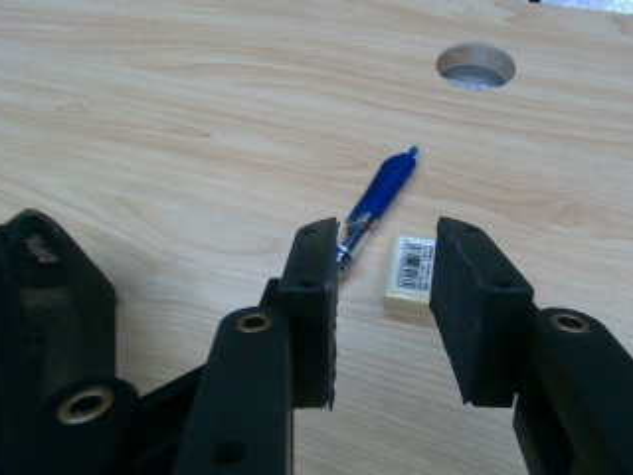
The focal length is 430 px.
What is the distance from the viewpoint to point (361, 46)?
29.5 cm

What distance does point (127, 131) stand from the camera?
10.72 inches

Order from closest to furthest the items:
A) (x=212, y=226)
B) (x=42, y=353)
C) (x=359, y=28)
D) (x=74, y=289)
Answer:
(x=42, y=353), (x=74, y=289), (x=212, y=226), (x=359, y=28)

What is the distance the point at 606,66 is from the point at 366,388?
0.821 ft

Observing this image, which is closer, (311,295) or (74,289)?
(311,295)

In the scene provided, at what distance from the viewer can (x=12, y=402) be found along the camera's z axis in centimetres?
10.0

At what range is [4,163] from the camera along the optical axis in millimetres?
268

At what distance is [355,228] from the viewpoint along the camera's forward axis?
0.202 metres

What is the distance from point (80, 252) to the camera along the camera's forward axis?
0.169m

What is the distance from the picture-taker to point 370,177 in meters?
0.229

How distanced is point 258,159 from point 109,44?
0.584ft

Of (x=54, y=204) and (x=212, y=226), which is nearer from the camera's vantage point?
(x=212, y=226)

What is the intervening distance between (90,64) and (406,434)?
1.053 feet

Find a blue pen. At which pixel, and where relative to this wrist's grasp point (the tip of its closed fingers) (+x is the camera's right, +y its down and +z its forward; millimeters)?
(374, 198), offset (13, -25, 98)

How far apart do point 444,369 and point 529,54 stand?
0.719 feet

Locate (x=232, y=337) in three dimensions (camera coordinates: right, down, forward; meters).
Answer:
(-0.013, 0.016, 0.070)

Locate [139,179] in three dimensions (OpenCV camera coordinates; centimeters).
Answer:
(-9.9, -3.3, 24.8)

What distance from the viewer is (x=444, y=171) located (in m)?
0.226
